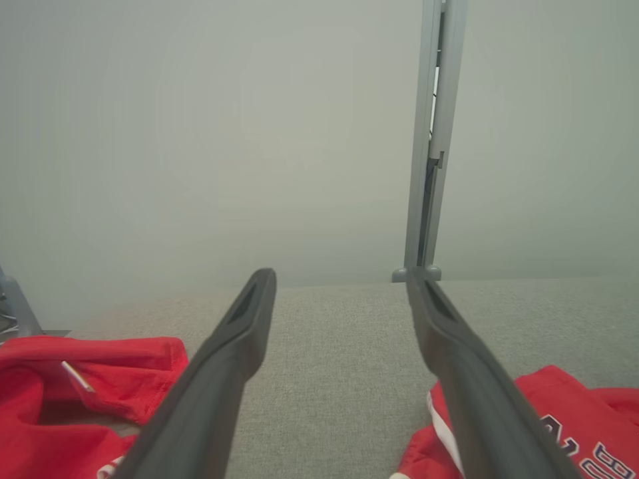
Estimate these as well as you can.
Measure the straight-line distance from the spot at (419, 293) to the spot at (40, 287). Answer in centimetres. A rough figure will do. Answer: about 104 centimetres
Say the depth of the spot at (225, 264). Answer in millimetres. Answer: about 775 millimetres
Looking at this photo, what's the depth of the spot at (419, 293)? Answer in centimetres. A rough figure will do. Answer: about 9 centimetres
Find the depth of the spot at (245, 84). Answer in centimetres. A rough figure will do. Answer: about 62 centimetres
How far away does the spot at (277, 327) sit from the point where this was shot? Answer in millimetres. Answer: about 375 millimetres
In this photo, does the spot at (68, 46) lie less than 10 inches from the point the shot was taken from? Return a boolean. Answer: false
